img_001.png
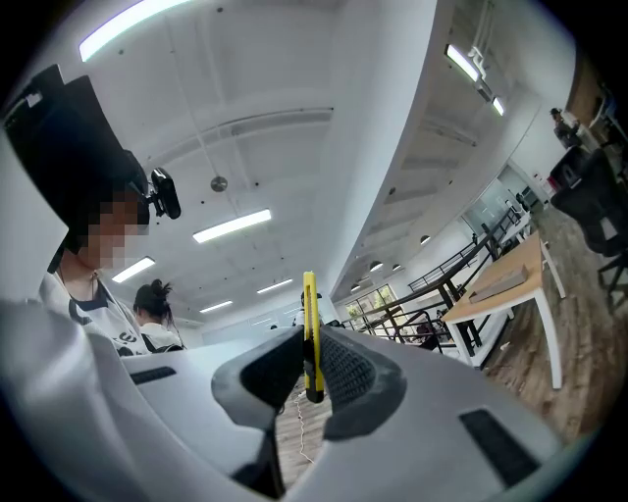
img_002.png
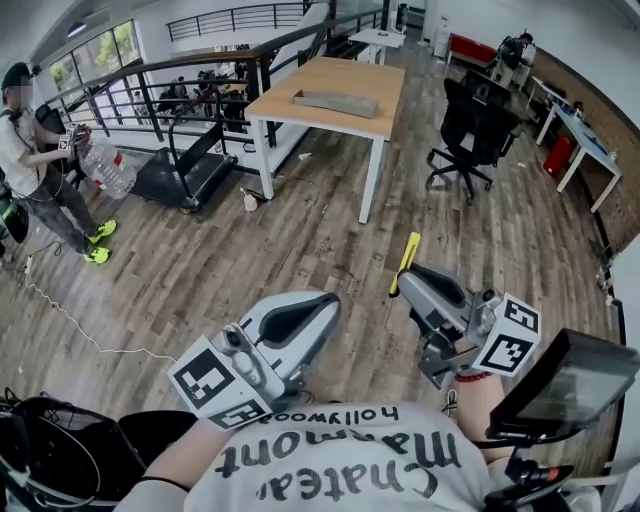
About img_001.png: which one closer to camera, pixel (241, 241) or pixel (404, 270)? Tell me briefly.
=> The nearer one is pixel (241, 241).
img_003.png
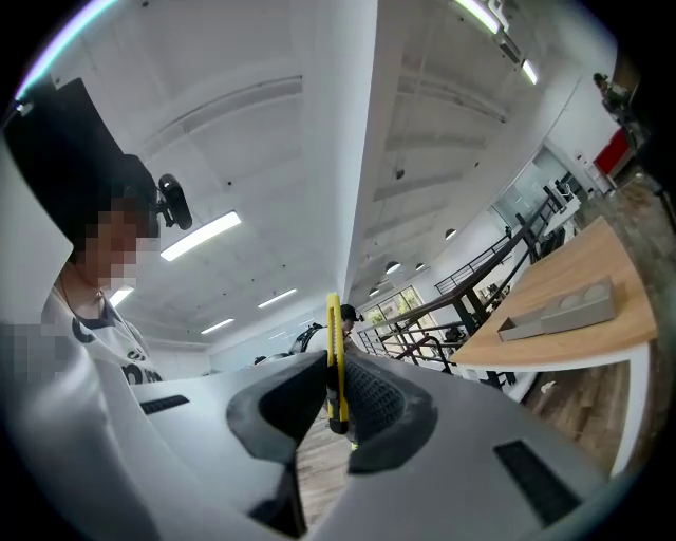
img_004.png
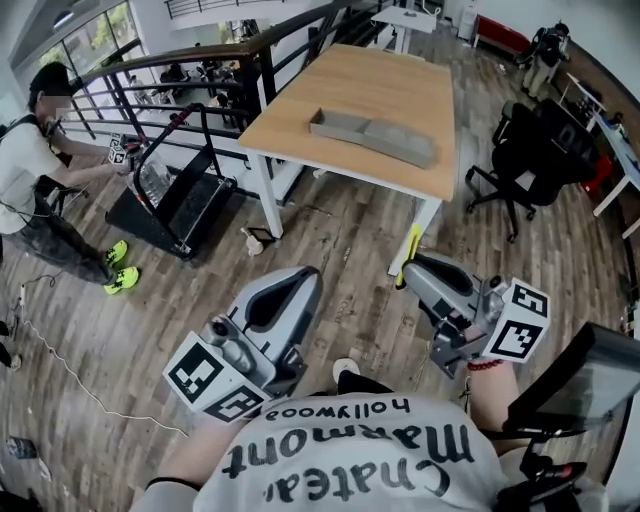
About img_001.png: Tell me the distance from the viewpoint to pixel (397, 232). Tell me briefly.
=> 6.69 metres, roughly.
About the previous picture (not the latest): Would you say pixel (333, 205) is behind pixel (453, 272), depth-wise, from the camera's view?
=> No.
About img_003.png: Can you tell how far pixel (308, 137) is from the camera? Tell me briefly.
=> Roughly 1.80 metres.
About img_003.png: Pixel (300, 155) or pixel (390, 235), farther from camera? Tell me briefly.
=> I'd go with pixel (390, 235).
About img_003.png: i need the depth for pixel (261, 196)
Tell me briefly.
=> It's 2.49 metres away.
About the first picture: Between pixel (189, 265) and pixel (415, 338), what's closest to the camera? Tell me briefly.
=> The closer one is pixel (189, 265).
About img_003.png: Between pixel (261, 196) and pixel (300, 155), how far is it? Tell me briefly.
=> It comes to 0.96 metres.
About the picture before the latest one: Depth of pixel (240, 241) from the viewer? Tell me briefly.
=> It's roughly 3.12 metres from the lens.
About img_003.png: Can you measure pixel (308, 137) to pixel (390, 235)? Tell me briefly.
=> ~4.60 metres
